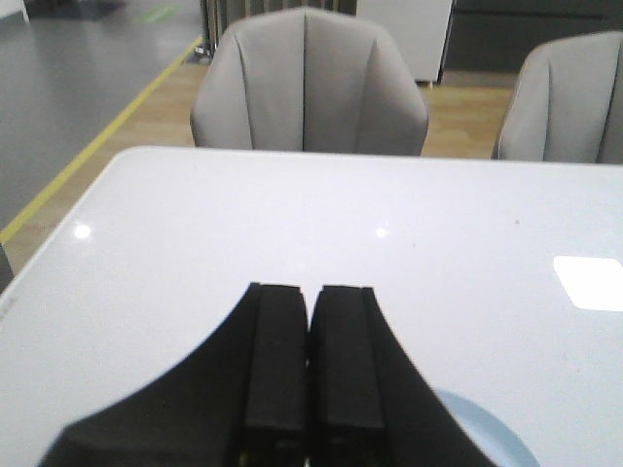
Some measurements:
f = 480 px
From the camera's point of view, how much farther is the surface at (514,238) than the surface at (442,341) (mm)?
The surface at (514,238) sits 145 millimeters further back.
